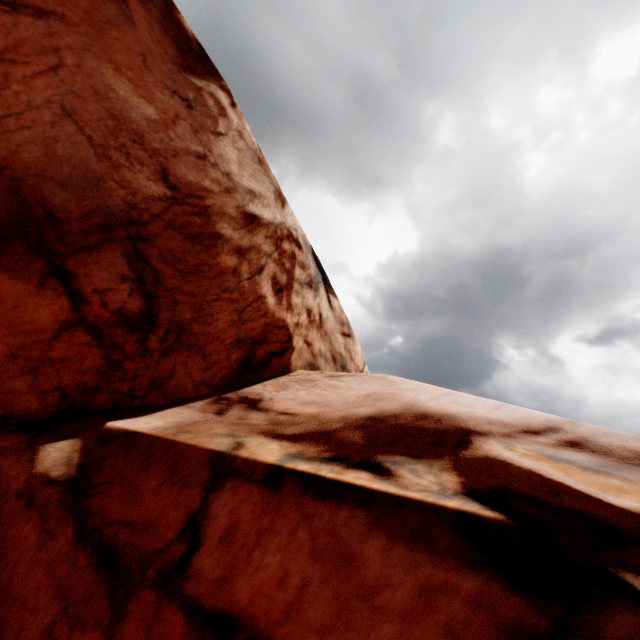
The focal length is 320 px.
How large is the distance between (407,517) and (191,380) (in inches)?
185

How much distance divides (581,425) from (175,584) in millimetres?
4376

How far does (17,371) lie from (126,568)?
3800 mm

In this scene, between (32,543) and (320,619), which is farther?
(32,543)

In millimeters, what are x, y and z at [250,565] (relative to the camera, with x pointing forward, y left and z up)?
(2625, 570, -2014)

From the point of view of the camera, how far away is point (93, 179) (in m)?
4.97

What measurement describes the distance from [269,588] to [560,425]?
11.2 ft

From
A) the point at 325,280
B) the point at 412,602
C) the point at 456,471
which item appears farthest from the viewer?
the point at 325,280

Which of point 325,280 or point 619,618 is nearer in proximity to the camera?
point 619,618

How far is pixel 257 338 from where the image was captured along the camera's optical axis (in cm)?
682

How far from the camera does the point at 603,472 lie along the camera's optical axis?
266 centimetres

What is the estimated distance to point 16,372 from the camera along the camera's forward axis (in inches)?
193

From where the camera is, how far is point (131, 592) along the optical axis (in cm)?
278

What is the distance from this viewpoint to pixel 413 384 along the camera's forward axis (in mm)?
5668

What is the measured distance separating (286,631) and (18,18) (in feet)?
31.1

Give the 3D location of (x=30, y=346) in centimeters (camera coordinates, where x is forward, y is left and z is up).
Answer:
(486, 440, -40)

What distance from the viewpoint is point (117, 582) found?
112 inches

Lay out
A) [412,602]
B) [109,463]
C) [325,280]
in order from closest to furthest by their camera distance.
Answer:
[412,602] < [109,463] < [325,280]

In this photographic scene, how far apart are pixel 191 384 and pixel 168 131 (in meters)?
4.75

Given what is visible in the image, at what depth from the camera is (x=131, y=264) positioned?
520cm

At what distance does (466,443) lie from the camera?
3316 mm

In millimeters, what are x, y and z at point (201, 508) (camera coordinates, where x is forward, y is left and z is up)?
(3178, 1177, -1872)
